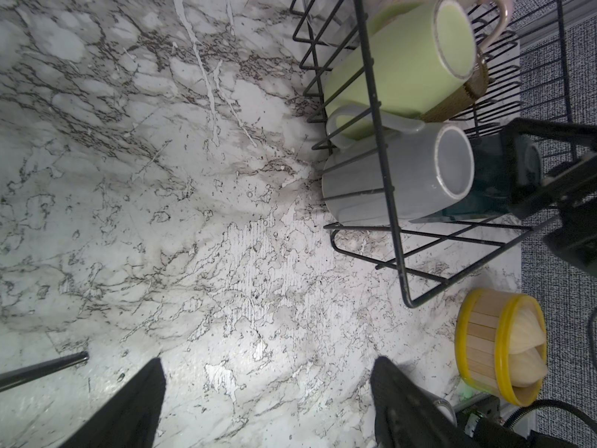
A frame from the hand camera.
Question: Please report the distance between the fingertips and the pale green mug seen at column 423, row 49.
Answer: It measures 22.6 cm.

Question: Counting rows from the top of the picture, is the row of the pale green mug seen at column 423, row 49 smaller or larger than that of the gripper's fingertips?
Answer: The row number is smaller for the pale green mug seen at column 423, row 49.

